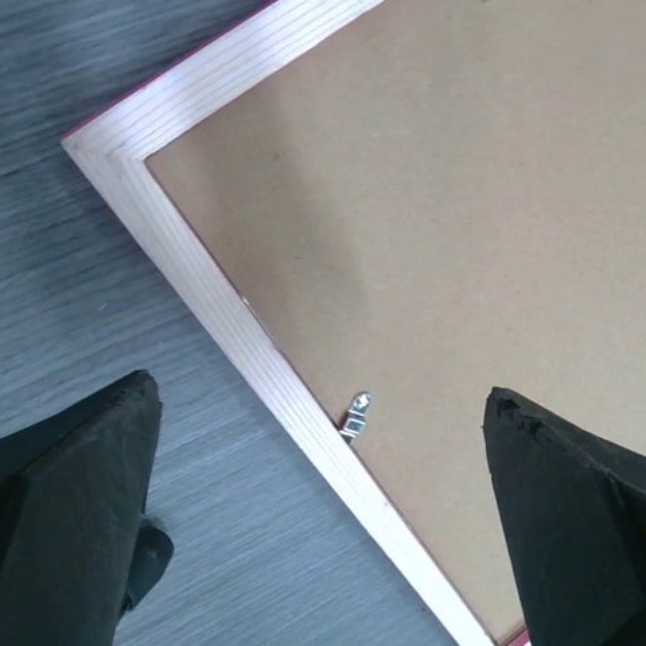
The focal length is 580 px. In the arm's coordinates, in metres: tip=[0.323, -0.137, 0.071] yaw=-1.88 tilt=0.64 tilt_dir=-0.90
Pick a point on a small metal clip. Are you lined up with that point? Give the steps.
Small metal clip: pixel (358, 409)
Spot straight below the gripper: (270, 332)
Error right in the picture ≈ 0.036 m
Error up in the picture ≈ -0.040 m
Picture right, in the arm's axes = (cos(yaw), sin(yaw)) = (cos(-1.88), sin(-1.88)) = (-0.304, -0.953)
Picture up, in the arm's axes = (-sin(yaw), cos(yaw)) = (0.953, -0.304)
Move = error right × picture right + error up × picture up = 0.036 × (-0.304, -0.953) + (-0.040) × (0.953, -0.304) = (-0.049, -0.022) m
New position = tip + move = (0.323, -0.137) + (-0.049, -0.022) = (0.274, -0.159) m
Length of the move = √((-0.049)² + (-0.022)²) = 0.054 m
Lined up (within 0.02 m)? 0.054 ≥ 0.02, so no
